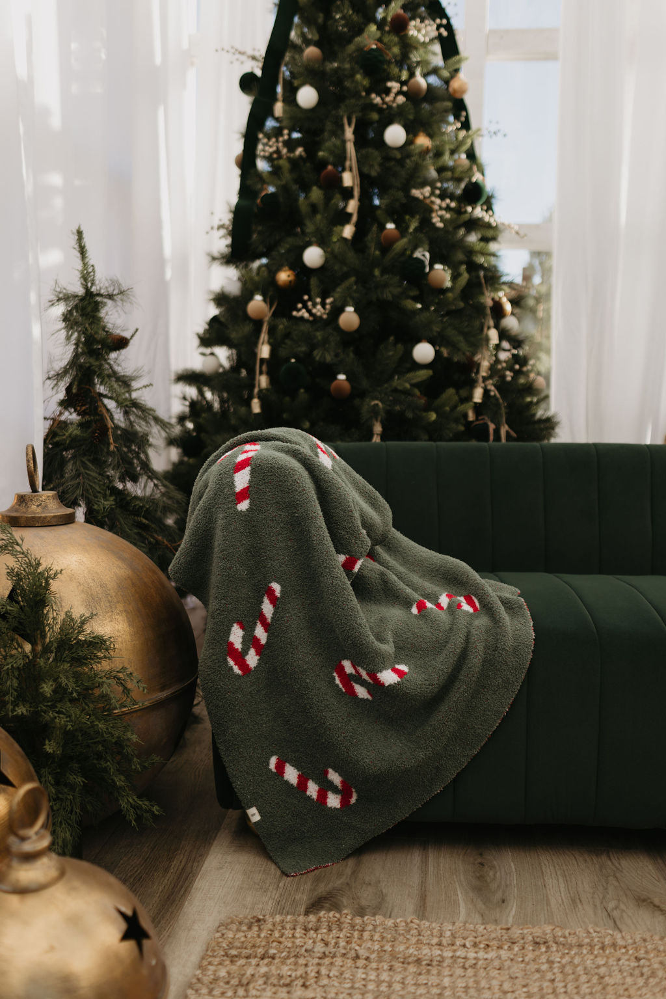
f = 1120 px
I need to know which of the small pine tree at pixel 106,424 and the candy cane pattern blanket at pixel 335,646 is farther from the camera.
the small pine tree
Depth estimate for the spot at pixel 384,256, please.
3.10m
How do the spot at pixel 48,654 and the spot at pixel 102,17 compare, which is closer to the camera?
the spot at pixel 48,654
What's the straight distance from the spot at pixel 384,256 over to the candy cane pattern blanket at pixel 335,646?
1.40m
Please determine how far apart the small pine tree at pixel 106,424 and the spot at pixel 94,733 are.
0.89m
